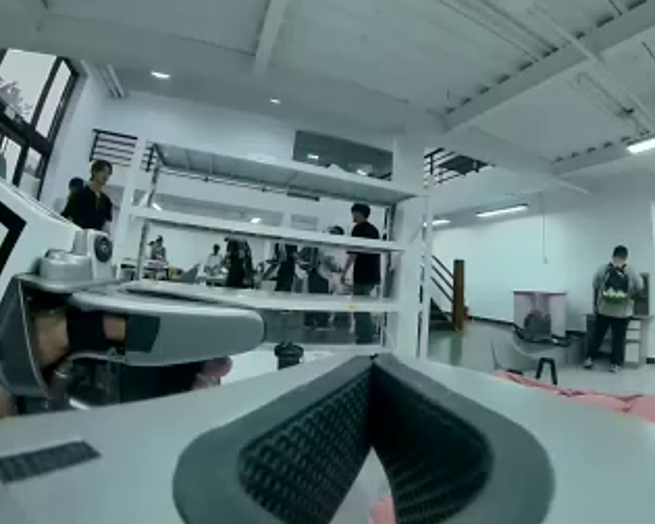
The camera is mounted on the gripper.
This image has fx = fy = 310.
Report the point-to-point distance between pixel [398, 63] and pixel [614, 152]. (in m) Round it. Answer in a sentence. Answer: The estimated distance from pixel [614, 152] to pixel [398, 63] is 3.1 m.
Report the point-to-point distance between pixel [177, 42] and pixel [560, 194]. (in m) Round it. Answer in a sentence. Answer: The estimated distance from pixel [560, 194] to pixel [177, 42] is 6.1 m.
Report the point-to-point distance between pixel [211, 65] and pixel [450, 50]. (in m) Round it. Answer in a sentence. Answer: The estimated distance from pixel [450, 50] to pixel [211, 65] is 2.0 m.
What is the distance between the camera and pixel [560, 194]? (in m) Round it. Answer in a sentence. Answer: Pixel [560, 194] has a depth from the camera of 4.6 m.
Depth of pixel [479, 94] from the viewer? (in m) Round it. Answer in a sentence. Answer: Along the camera's viewing axis, pixel [479, 94] is 2.5 m out.
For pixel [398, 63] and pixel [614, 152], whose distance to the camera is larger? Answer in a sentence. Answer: From the camera's viewpoint, the farther of pixel [398, 63] and pixel [614, 152] is pixel [614, 152].
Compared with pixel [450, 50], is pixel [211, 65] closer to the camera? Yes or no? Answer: no
